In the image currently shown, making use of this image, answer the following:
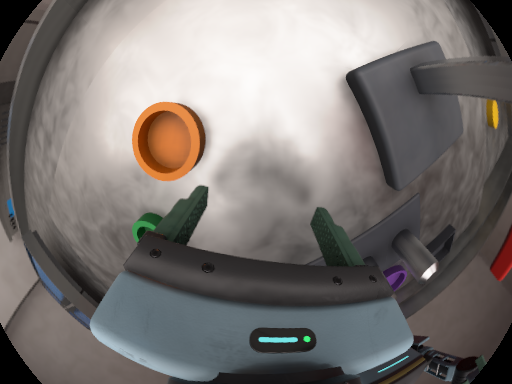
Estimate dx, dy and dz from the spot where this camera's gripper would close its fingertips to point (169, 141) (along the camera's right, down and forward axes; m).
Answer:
(-0.093, -0.064, 0.004)

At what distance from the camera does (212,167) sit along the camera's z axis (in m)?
0.167

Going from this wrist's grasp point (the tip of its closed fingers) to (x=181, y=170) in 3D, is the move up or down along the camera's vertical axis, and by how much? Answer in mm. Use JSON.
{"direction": "up", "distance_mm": 33}

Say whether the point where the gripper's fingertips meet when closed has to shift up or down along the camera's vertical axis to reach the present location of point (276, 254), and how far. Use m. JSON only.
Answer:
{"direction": "down", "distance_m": 0.067}

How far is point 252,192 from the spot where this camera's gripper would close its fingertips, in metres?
0.029

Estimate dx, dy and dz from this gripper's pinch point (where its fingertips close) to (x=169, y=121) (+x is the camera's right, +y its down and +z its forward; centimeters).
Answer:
(-9.1, -8.3, -0.5)

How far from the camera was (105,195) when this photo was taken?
7.20 inches

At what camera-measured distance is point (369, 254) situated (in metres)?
0.210

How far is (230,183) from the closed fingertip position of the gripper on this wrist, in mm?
43

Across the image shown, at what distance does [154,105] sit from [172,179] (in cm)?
7.3

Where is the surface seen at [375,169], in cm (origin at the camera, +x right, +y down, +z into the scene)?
(13.5, -2.5, 16.3)

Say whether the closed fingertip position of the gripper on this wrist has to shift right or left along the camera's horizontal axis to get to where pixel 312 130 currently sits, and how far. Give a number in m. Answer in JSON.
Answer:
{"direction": "right", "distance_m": 0.047}

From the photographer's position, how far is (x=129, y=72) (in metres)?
0.121

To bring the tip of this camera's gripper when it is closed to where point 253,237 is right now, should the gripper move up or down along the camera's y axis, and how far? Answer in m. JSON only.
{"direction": "down", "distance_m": 0.041}

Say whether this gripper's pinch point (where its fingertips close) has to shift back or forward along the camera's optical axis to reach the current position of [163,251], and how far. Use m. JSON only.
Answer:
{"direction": "back", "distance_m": 0.096}

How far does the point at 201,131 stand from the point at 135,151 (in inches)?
2.89

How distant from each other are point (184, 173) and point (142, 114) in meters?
0.073

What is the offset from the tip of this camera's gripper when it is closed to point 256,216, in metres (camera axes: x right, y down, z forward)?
(-0.005, 0.014, 0.036)

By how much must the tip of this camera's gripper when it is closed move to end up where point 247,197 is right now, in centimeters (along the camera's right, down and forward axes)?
(-1.4, -0.7, 2.7)

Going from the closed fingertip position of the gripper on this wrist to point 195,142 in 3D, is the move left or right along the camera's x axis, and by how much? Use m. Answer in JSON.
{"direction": "left", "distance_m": 0.058}
